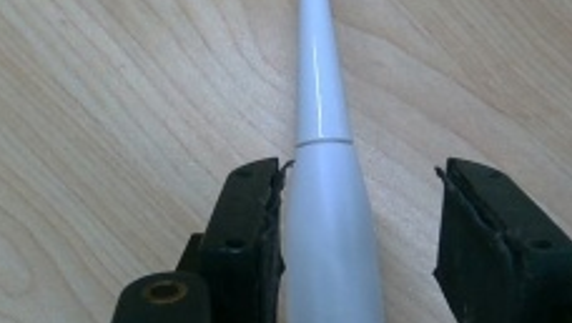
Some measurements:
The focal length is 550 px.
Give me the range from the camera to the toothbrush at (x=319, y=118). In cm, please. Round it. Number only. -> 15
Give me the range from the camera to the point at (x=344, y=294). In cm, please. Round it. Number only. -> 13
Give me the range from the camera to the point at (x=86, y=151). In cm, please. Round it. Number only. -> 16
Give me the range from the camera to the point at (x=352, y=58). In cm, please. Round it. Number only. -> 16
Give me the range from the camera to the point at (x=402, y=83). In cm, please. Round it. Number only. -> 16
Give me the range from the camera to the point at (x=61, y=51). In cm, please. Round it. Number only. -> 17
